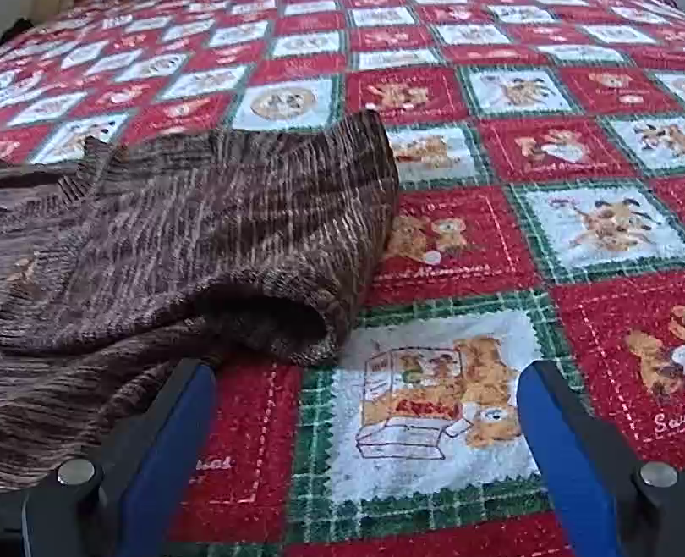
What's the camera's distance to the teddy-bear bedspread at (x=654, y=240)? I need it in inches. Number only.
8.6
Check whether the distance from the camera to pixel (x=342, y=281) is below 4 inches.
No
Camera-to-pixel (x=593, y=303) range? I need it in inches. Number only.
7.4
Say which is more distant from the camera: the brown sweater at (x=37, y=290) or pixel (x=638, y=385).
brown sweater at (x=37, y=290)
Say which is nearer to the lens: pixel (x=5, y=162) or pixel (x=477, y=162).
pixel (x=477, y=162)
More than 10 inches between the camera and pixel (x=495, y=288)?
No
How far does the camera sit from pixel (x=606, y=316)? I need it in inches. Number only.
7.1
